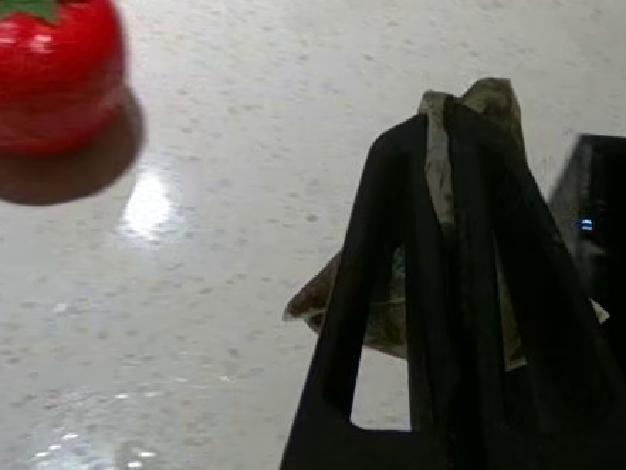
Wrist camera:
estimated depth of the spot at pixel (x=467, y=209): 10.5 centimetres
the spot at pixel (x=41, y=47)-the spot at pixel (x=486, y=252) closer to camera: the spot at pixel (x=486, y=252)
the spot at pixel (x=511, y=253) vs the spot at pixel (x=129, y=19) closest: the spot at pixel (x=511, y=253)
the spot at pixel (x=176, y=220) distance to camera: 36.6 centimetres
